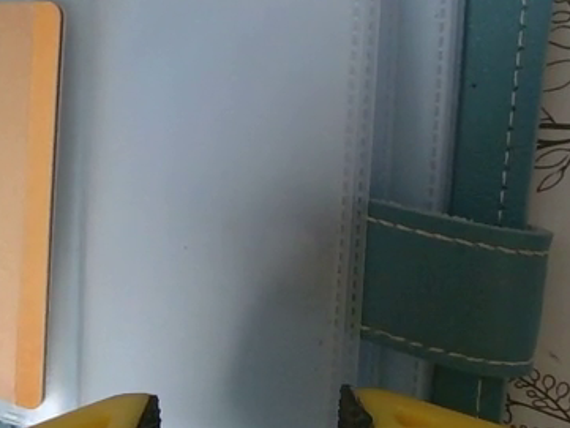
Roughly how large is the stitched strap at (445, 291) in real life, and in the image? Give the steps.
Physical size ≈ 2.5 cm
Edges: (365, 277), (540, 308)
Apparent size = sqrt((540 - 365)^2 + (308 - 277)^2) = 178 px
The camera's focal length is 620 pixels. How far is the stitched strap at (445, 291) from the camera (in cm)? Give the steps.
Distance = focal length * physical size / apparent size = 620 * 2.5 / 178 = 8.7 cm
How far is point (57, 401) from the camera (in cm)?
13.0
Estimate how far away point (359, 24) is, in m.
0.09
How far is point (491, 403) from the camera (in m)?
0.10
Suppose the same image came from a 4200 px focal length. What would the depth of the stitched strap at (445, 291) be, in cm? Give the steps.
Distance = focal length * physical size / apparent size = 4200 * 2.5 / 178 = 59.0 cm
